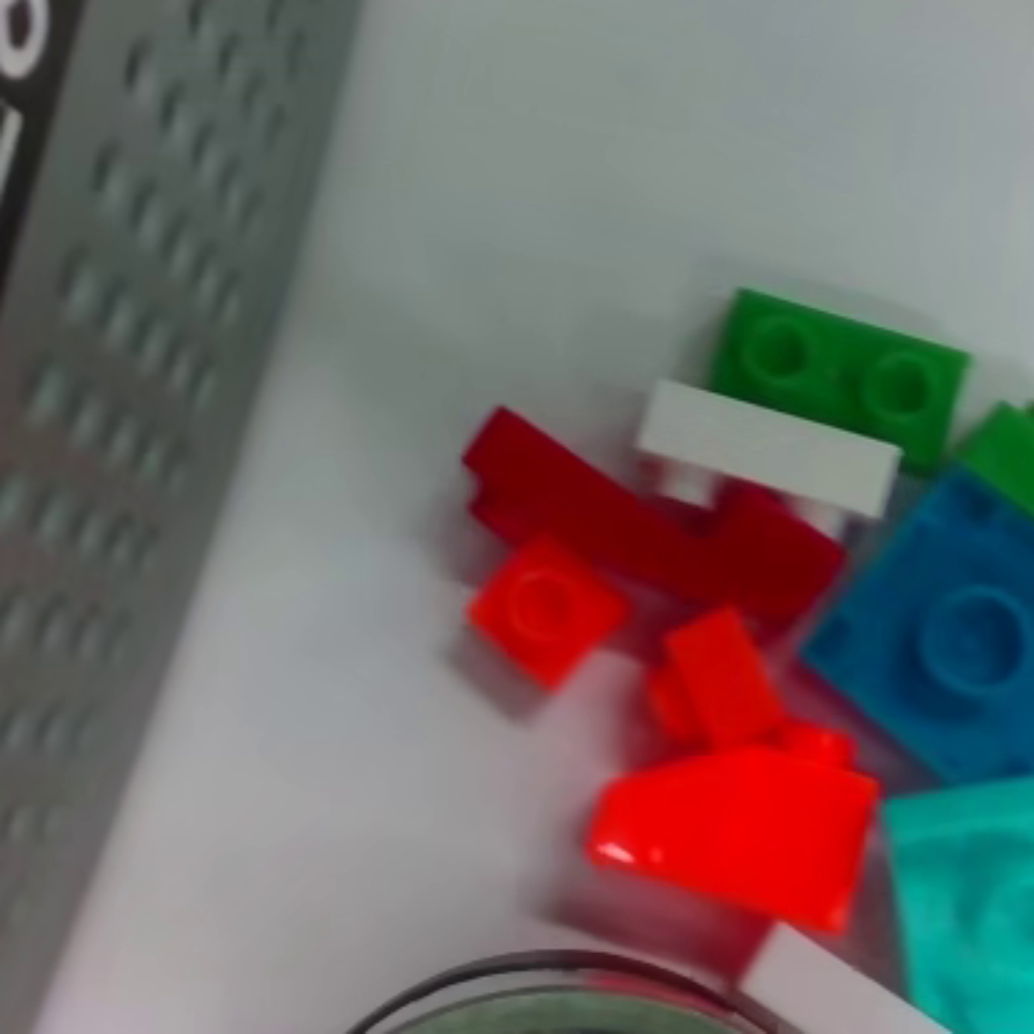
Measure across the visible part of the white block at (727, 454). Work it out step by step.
True size ≈ 3.1 cm
Edges: (643, 430), (884, 499)
Apparent size = √((884 − 643)² + (499 − 430)²) = 251 px
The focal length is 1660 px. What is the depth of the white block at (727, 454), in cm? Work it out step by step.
Depth = focal length × true size / apparent size = 1660 × 3.1 / 251 = 20.5 cm
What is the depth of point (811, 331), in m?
0.216
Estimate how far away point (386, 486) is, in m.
0.226
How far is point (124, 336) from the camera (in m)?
0.164
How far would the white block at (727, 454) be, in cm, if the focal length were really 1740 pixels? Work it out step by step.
Depth = focal length × true size / apparent size = 1740 × 3.1 / 251 = 21.5 cm
